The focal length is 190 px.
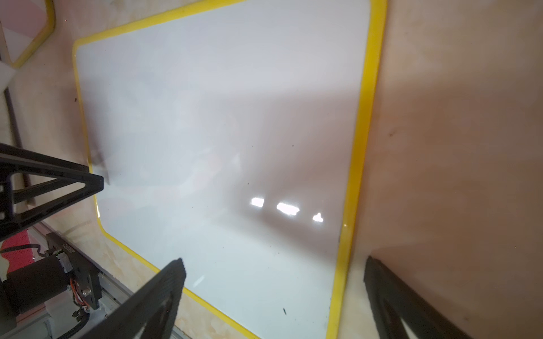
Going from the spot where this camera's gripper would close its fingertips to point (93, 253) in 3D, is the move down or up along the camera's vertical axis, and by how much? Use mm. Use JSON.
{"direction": "down", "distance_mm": 68}

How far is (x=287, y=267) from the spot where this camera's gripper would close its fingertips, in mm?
29

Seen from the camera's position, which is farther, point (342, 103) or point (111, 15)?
point (111, 15)

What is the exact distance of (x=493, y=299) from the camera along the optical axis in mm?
77

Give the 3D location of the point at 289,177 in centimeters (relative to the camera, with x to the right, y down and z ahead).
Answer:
(1.1, 0.6, 10.9)

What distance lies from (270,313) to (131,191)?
0.171m

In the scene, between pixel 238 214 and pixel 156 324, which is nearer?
pixel 156 324

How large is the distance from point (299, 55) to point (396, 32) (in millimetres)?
41

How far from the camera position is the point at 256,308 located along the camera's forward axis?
139 millimetres

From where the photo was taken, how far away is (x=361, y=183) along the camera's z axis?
0.302 ft

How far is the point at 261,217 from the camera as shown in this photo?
0.404 ft

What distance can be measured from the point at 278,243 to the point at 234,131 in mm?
72

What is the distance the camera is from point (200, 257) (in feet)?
0.525

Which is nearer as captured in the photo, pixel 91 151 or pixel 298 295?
pixel 298 295

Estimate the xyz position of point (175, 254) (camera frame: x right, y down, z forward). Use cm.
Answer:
(-8.8, 7.7, 17.7)

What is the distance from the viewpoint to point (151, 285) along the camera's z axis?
7.7 cm

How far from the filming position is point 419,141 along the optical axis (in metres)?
0.079

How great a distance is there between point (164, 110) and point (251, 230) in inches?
4.31

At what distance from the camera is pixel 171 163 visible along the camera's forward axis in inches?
6.14

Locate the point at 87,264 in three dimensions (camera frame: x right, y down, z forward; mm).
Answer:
(-277, 139, 286)

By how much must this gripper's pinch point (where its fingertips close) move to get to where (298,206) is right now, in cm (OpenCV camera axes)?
(1.6, -2.9, 1.5)

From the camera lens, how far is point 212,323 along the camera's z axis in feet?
0.553

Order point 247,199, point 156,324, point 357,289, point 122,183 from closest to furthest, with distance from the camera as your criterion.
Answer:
point 156,324
point 357,289
point 247,199
point 122,183

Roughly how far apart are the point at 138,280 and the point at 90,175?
0.122 meters

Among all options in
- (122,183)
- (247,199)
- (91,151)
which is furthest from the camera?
(91,151)

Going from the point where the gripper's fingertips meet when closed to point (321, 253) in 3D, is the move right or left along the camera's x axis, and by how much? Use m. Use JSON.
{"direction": "right", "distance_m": 0.028}

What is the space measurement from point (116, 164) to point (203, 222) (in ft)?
0.413
